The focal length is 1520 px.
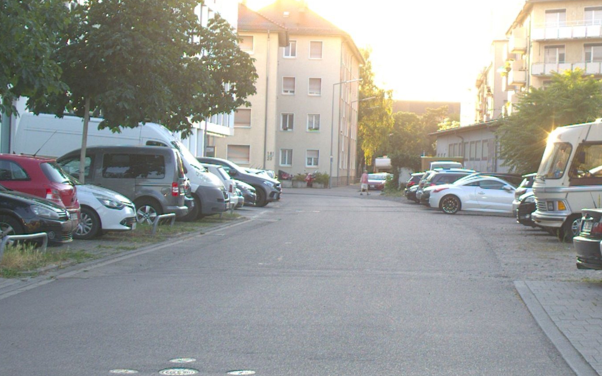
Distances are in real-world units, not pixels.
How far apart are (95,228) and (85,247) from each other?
13.9ft

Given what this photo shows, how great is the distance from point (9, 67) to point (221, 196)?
1821cm

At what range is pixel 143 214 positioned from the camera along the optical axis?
94.0ft

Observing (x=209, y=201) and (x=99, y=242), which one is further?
(x=209, y=201)

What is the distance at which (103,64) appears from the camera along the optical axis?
3044 cm

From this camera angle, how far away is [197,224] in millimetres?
34049

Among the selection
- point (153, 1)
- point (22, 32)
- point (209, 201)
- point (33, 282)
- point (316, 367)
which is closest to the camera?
point (316, 367)

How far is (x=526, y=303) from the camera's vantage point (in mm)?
15973

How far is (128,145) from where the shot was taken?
1313 inches

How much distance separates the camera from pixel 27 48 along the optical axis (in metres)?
20.6

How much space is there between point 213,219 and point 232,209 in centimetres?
414

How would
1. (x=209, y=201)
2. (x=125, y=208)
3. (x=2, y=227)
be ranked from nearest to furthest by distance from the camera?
(x=2, y=227), (x=125, y=208), (x=209, y=201)

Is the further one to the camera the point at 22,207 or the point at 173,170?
the point at 173,170

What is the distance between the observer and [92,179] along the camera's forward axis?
2899 centimetres

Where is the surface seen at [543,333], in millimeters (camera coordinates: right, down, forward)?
(2141, 1279, 13367)

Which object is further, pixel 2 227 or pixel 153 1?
pixel 153 1

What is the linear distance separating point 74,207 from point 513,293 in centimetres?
879

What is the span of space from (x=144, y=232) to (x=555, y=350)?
18176 millimetres

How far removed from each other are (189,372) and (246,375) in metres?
0.64

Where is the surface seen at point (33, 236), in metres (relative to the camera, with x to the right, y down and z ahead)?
(-3.58, 0.65, 20.40)

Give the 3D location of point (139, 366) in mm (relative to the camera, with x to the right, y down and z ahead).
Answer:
(-1169, 1290, 11044)

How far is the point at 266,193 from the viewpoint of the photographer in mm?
51184

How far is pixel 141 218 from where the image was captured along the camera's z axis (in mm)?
28507
